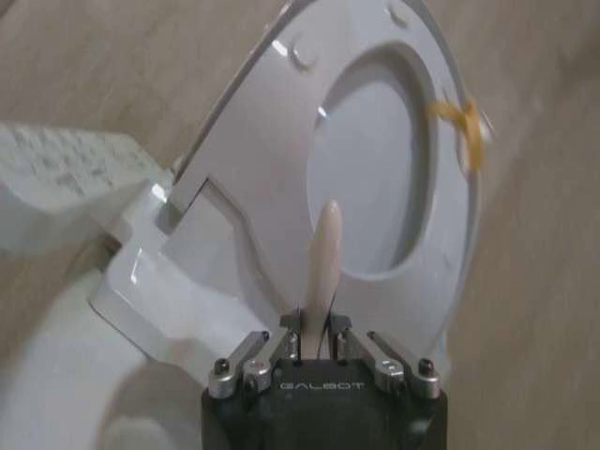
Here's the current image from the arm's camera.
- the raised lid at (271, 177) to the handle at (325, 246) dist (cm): 19.8
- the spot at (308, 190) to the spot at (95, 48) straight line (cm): 51.3
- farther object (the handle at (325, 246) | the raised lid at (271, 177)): raised lid
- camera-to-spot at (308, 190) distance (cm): 37.7
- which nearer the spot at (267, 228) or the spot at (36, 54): spot at (267, 228)
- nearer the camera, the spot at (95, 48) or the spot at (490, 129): spot at (95, 48)
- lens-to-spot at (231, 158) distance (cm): 35.7
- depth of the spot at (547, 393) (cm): 55.9
